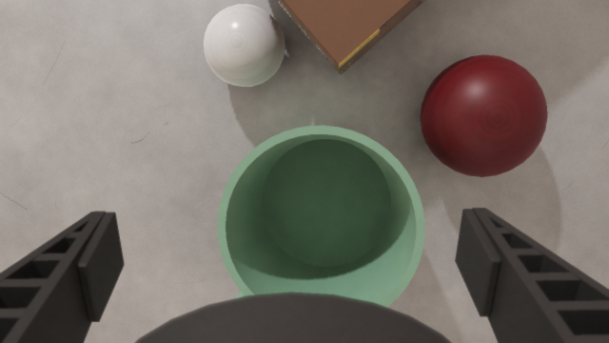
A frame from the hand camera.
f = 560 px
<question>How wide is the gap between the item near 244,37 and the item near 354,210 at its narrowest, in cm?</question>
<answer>3.1</answer>
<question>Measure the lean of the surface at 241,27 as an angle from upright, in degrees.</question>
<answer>69</answer>
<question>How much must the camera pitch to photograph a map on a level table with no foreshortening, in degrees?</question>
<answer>8</answer>
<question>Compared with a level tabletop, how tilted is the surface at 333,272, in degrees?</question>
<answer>84</answer>
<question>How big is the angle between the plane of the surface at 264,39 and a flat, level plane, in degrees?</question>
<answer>39</answer>
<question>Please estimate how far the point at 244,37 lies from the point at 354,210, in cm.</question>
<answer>10.5</answer>
